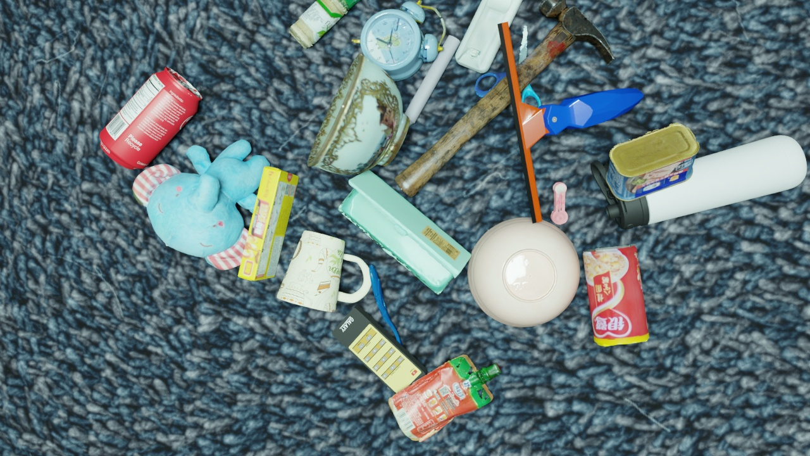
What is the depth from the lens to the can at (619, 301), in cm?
74.5
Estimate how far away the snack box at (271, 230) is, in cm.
79.8
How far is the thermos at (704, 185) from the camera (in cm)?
73.8
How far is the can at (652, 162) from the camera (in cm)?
69.4
